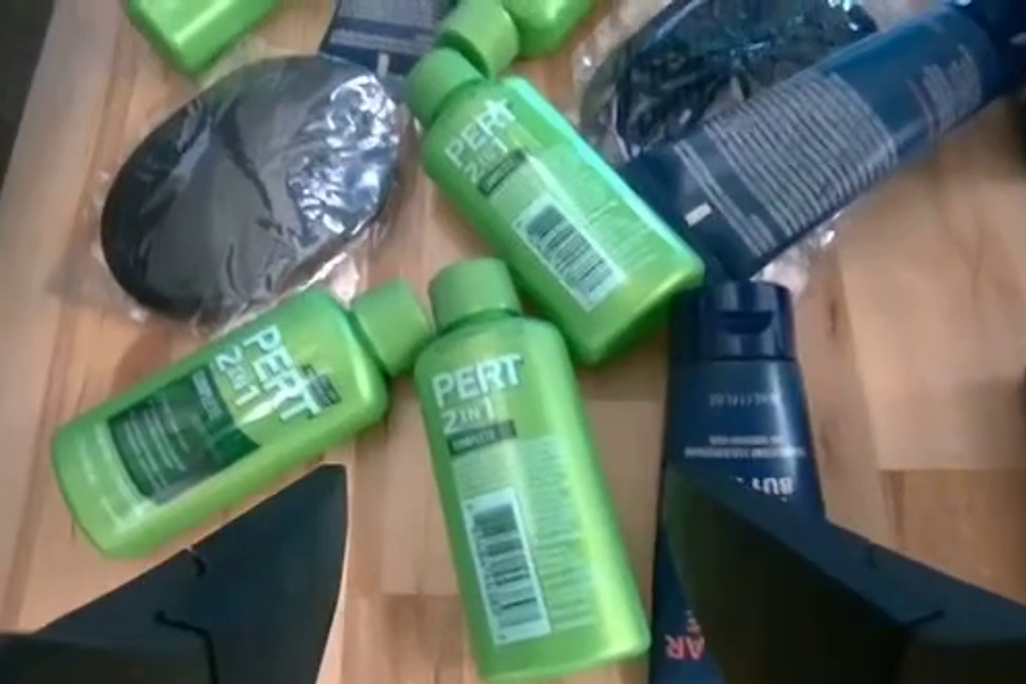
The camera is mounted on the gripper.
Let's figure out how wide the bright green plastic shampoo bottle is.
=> Approx. 37mm.
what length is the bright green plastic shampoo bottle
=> Approx. 85mm.
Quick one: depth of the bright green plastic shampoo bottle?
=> Approx. 147mm.
